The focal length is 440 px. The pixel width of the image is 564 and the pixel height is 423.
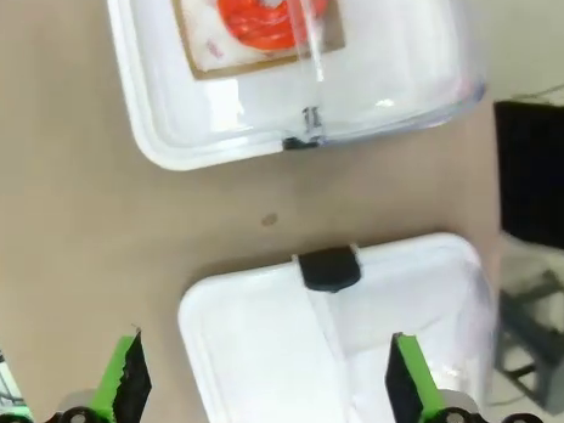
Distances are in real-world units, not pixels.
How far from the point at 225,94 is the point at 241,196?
97mm

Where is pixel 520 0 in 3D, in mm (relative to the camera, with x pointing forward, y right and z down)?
(1182, 790, -694)

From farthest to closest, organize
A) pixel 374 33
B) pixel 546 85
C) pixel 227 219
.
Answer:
pixel 546 85
pixel 227 219
pixel 374 33

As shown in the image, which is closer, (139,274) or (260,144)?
(260,144)

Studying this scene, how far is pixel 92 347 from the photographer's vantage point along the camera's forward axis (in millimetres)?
451

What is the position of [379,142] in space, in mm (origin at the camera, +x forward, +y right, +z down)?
(410, 94, -66)

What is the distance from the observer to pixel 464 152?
0.418 meters

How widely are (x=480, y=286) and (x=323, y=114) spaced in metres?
0.249

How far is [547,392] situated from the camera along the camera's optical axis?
1.151 meters

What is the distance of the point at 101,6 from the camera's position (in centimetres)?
36.2

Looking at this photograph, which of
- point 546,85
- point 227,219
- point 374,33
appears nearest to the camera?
point 374,33

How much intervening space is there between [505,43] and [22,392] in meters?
1.502

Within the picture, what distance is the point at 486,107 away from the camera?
1.338 ft

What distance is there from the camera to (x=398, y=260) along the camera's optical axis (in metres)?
0.429

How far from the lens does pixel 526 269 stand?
139.7cm

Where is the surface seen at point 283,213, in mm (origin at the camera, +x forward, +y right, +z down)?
(422, 2, 2)

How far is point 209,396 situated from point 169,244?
0.172m

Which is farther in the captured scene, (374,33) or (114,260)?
(114,260)

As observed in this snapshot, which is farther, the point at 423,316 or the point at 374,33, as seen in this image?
the point at 423,316

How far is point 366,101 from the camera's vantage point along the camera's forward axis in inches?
15.10

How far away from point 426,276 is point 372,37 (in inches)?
9.68

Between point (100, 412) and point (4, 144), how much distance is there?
0.403 metres

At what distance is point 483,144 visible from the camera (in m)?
0.417
